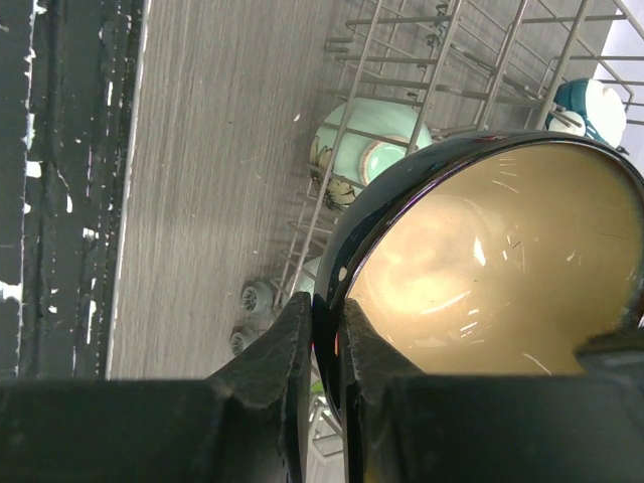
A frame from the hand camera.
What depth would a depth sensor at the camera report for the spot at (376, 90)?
47.0 centimeters.
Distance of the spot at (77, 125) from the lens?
32.5 centimeters.
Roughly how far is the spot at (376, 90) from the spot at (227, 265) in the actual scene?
24.4 centimeters.
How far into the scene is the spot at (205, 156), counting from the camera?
38.9 centimeters.
